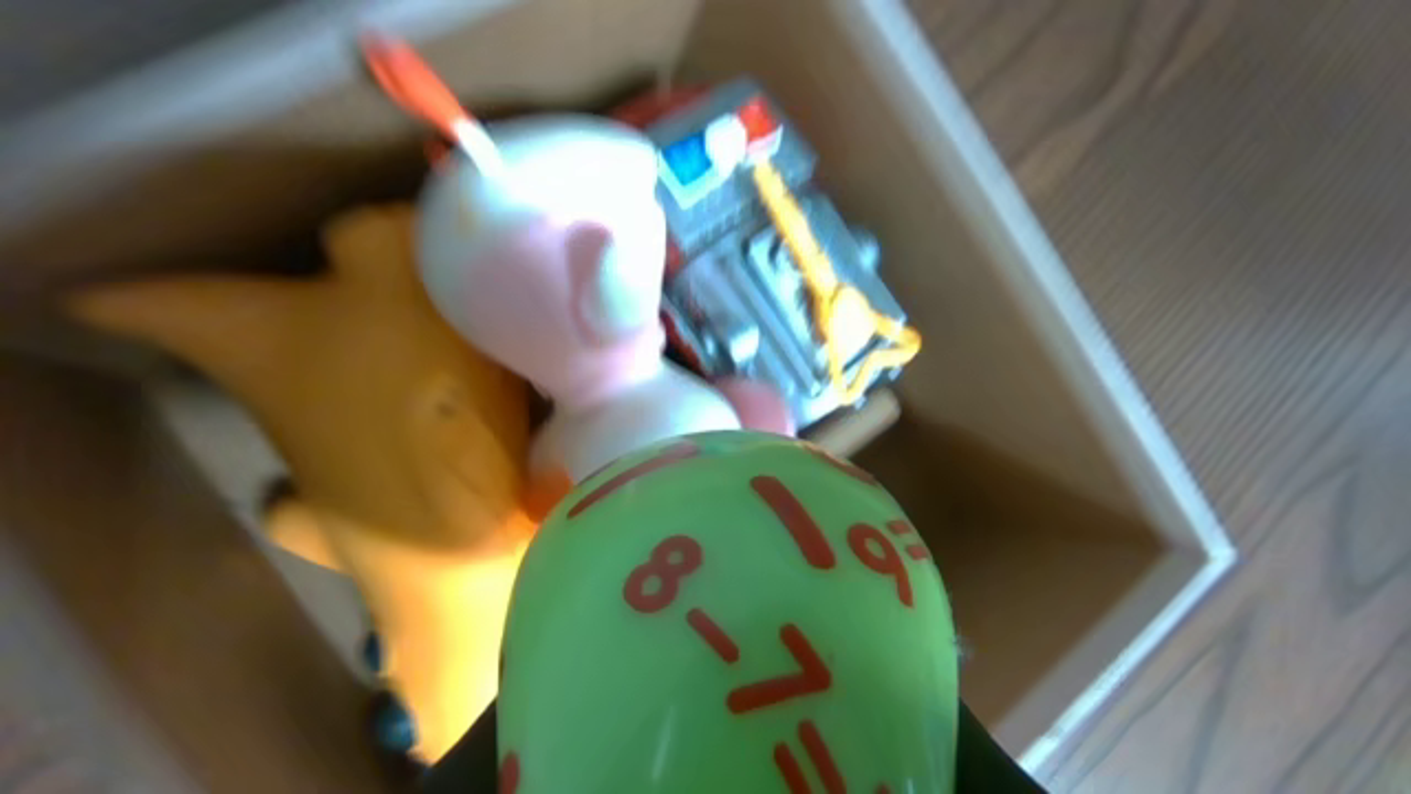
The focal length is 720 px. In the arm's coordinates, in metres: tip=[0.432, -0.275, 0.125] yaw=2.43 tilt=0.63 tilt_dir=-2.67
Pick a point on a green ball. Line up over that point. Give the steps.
Green ball: pixel (733, 631)
Spot straight below the gripper: (704, 651)
Offset right in the image ≈ -0.006 m, ignoring height (the point only appears right of the landing spot because of the viewpoint)
Offset up in the image ≈ 0.009 m
Image right, in the arm's axes = (cos(yaw), sin(yaw)) = (cos(2.43), sin(2.43)) = (-0.757, 0.653)
Image up, in the arm's axes = (-sin(yaw), cos(yaw)) = (-0.653, -0.757)
Move = offset right × image right + offset up × image up = -0.006 × (-0.757, 0.653) + 0.009 × (-0.653, -0.757) = (-0.001, -0.011) m
New position = tip + move = (0.432, -0.275) + (-0.001, -0.011) = (0.431, -0.286) m
Length of the move = √((-0.001)² + (-0.011)²) = 0.011 m
Lined up before moving (within 0.02 m)? 0.011 < 0.02, so yes
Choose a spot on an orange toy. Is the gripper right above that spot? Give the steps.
Orange toy: pixel (384, 406)
Spot straight below the gripper: (704, 651)
Offset right in the image ≈ -0.053 m
Offset up in the image ≈ 0.038 m
Image right, in the arm's axes = (cos(yaw), sin(yaw)) = (cos(2.43), sin(2.43)) = (-0.757, 0.653)
Image up, in the arm's axes = (-sin(yaw), cos(yaw)) = (-0.653, -0.757)
Move = offset right × image right + offset up × image up = -0.053 × (-0.757, 0.653) + 0.038 × (-0.653, -0.757) = (0.015, -0.063) m
New position = tip + move = (0.432, -0.275) + (0.015, -0.063) = (0.447, -0.338) m
Length of the move = √(0.015² + (-0.063)²) = 0.065 m
Lined up (within 0.02 m)? 0.065 ≥ 0.02, so no
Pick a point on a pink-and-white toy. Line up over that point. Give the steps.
Pink-and-white toy: pixel (541, 234)
Spot straight below the gripper: (704, 651)
Offset right in the image ≈ -0.022 m
Offset up in the image ≈ 0.070 m
Image right, in the arm's axes = (cos(yaw), sin(yaw)) = (cos(2.43), sin(2.43)) = (-0.757, 0.653)
Image up, in the arm's axes = (-sin(yaw), cos(yaw)) = (-0.653, -0.757)
Move = offset right × image right + offset up × image up = -0.022 × (-0.757, 0.653) + 0.070 × (-0.653, -0.757) = (-0.029, -0.067) m
New position = tip + move = (0.432, -0.275) + (-0.029, -0.067) = (0.403, -0.342) m
Length of the move = √((-0.029)² + (-0.067)²) = 0.073 m
Lined up before moving (within 0.02 m)? 0.073 ≥ 0.02, so no
